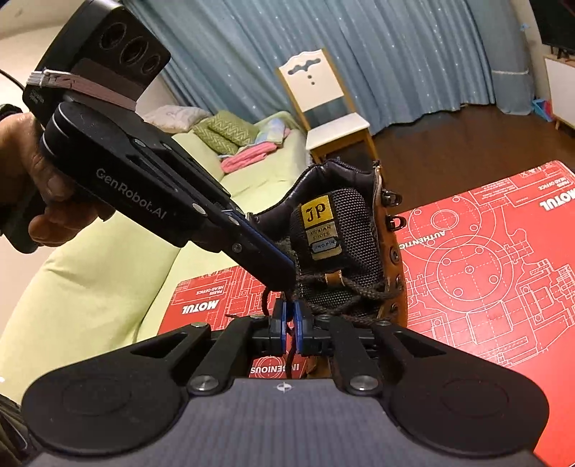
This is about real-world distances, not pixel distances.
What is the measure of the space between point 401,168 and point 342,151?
677mm

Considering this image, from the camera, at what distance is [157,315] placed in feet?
3.176

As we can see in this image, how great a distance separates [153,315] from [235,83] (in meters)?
1.954

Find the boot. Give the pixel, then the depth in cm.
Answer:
[344,251], 18.8 cm

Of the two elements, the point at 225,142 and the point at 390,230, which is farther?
the point at 225,142

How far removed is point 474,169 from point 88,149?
1760 millimetres

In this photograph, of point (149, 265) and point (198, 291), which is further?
point (149, 265)

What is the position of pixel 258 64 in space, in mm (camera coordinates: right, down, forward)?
(-225, -1470, 1827)

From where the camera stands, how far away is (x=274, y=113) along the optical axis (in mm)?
2128

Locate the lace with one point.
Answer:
[364,291]

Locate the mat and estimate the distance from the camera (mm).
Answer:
[484,269], 245 mm

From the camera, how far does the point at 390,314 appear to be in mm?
174

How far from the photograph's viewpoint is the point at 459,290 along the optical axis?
0.251 meters

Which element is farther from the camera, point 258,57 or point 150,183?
point 258,57

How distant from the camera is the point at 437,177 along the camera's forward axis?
1.407m

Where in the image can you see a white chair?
[323,107]

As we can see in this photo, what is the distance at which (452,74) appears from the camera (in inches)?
66.92

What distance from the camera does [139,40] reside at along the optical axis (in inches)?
4.23

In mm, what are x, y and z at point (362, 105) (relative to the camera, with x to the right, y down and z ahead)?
(664, -1214, 2051)

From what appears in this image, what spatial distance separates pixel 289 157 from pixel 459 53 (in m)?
1.893

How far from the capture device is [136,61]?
0.120 meters

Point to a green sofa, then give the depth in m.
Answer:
[107, 269], 0.872 m
